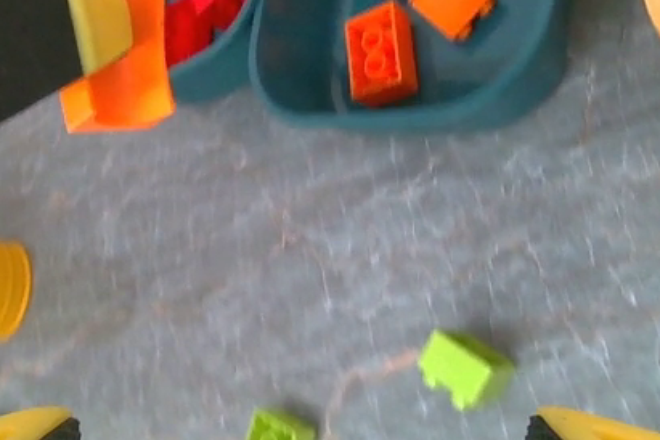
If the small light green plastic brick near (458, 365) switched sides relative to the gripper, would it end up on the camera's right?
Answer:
No
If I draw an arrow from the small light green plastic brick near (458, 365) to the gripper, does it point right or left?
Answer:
Left
